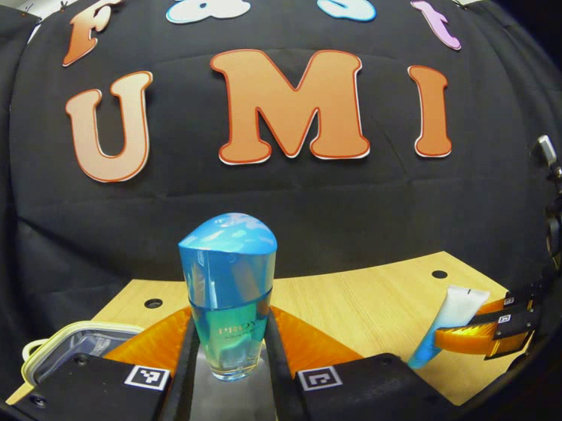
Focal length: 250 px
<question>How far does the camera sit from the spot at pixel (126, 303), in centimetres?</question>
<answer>53.5 centimetres.</answer>
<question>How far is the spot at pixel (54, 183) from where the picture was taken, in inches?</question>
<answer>18.9 inches.</answer>
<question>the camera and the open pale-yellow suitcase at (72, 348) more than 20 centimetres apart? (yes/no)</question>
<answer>Yes.</answer>
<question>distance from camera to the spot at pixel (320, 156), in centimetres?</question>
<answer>56.0 centimetres.</answer>
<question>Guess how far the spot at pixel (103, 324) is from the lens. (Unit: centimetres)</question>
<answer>34.8 centimetres.</answer>
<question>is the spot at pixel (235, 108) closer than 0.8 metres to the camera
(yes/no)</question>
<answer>Yes.</answer>
